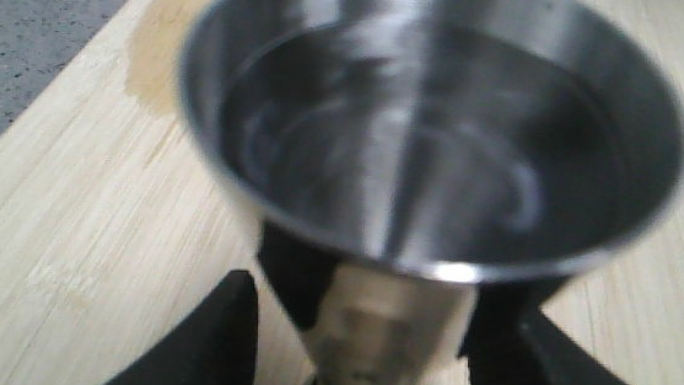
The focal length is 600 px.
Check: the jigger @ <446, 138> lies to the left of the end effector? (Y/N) N
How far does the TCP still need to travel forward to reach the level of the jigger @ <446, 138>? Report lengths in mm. Close to 6 millimeters.
